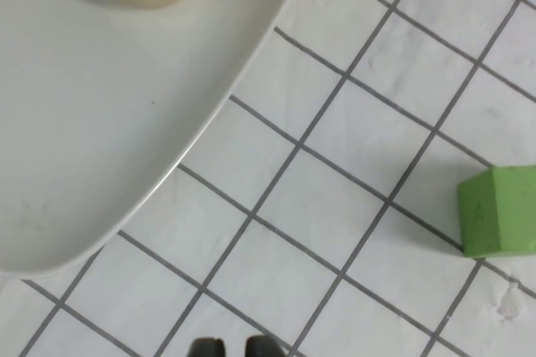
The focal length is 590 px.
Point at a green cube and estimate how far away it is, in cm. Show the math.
Location: (520, 201)
Opposite edges: (517, 166), (526, 254)
Span in pixels = sqrt((526 - 517)**2 + (254 - 166)**2) = 88 px
Physical span ~ 3.6 cm
Depth = focal length * physical span / span in pixels = 590 * 3.6 / 88 = 24.1 cm
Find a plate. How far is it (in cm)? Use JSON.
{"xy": [2, 106], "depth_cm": 26.9}
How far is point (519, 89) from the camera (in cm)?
28.2
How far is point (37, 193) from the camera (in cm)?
26.2
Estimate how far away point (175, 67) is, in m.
0.274
